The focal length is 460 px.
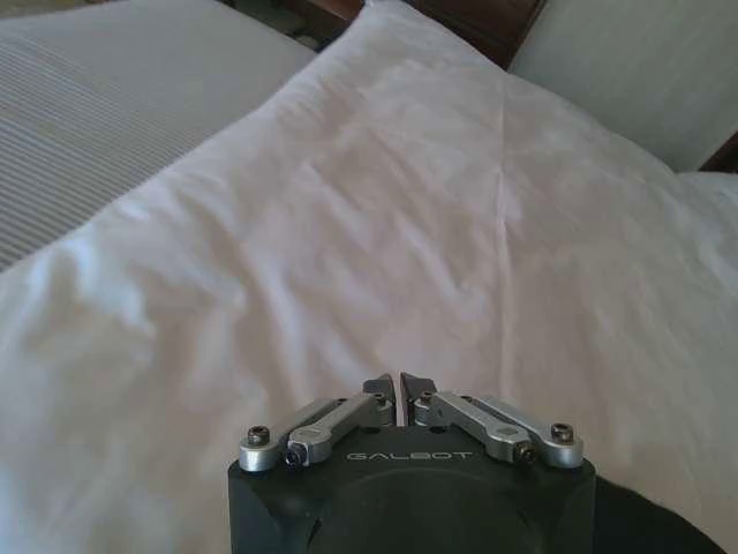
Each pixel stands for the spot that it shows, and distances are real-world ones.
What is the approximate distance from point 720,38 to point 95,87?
336.6cm

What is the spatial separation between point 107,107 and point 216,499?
0.67 meters

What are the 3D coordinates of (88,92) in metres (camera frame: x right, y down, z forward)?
(-0.419, -0.282, 0.669)

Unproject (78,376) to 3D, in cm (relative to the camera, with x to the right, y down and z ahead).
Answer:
(-13.5, 4.3, 20.9)

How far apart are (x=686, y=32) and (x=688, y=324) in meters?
3.04

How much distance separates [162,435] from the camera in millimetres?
206

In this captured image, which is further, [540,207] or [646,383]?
[540,207]

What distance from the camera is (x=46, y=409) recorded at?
19.3 cm

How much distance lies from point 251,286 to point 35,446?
0.14 metres

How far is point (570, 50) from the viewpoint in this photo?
2.84m

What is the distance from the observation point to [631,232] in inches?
26.36

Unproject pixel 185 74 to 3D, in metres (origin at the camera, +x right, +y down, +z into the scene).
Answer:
(-0.341, -0.384, 0.832)

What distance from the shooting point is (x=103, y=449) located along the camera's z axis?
0.19 m

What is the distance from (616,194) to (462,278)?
1.713ft

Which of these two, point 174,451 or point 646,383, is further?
point 646,383

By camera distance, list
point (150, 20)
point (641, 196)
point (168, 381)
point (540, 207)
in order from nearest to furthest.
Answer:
1. point (168, 381)
2. point (540, 207)
3. point (641, 196)
4. point (150, 20)

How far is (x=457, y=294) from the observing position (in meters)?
0.37

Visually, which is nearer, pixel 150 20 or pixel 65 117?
pixel 65 117

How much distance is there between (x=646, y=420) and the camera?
1.191ft

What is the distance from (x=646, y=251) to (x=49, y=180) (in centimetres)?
77.6

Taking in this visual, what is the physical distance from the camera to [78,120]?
617 millimetres

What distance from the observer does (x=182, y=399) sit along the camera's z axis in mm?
223

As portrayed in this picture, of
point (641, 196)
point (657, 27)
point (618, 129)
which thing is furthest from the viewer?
point (618, 129)
